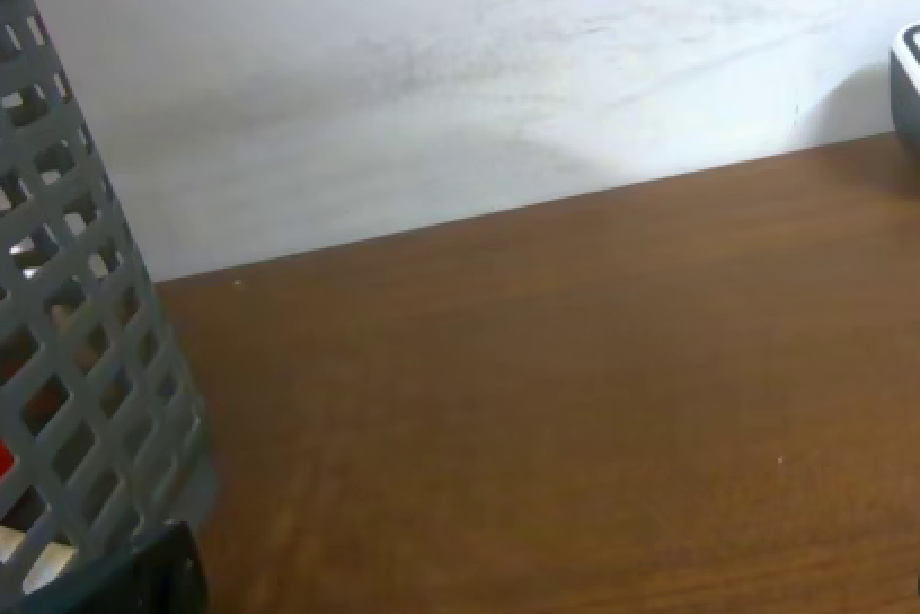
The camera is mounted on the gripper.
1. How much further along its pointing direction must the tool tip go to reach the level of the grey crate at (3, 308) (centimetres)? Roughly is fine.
16 cm more.
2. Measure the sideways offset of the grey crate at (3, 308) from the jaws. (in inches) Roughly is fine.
Best guess: 8 in left.
